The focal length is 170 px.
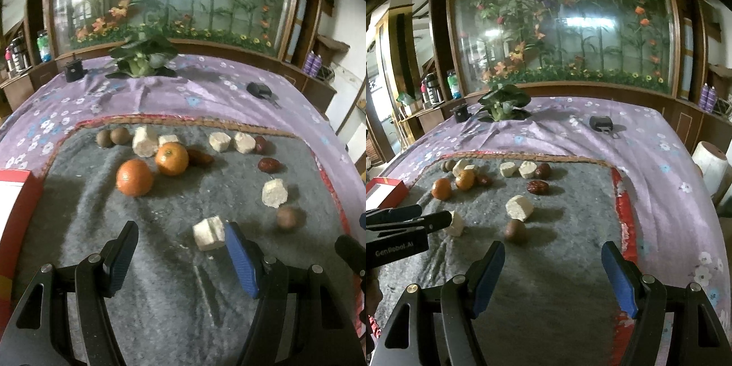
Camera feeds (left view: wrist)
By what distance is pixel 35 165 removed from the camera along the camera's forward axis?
183 millimetres

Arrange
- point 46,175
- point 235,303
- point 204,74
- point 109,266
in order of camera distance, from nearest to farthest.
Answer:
point 109,266 → point 235,303 → point 46,175 → point 204,74

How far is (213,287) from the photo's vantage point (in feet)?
0.392

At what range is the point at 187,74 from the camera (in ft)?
1.244

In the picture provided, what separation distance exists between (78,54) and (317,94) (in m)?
1.936

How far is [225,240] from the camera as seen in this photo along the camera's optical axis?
11.5cm

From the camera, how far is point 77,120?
0.242 meters

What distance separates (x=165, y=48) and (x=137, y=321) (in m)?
0.446

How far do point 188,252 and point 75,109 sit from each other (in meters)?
0.316

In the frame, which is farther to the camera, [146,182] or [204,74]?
[204,74]

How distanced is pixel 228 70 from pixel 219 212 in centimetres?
48.4

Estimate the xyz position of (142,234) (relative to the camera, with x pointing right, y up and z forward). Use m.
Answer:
(-0.034, -0.044, 0.139)

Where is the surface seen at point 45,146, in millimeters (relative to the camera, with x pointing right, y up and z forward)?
(-216, 58, 205)

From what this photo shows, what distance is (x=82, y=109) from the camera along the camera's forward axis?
259 mm

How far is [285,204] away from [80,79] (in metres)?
0.551

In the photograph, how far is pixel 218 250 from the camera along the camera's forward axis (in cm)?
13.9

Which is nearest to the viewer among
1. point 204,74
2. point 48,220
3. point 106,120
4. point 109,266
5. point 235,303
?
point 109,266

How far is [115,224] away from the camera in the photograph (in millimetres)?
143

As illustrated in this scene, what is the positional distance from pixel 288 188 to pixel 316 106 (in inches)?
59.98

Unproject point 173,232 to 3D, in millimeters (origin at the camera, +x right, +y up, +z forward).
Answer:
(-8, -43, 146)

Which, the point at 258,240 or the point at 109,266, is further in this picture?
the point at 258,240

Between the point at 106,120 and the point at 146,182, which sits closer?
the point at 146,182

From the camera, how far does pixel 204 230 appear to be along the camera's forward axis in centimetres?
12.6
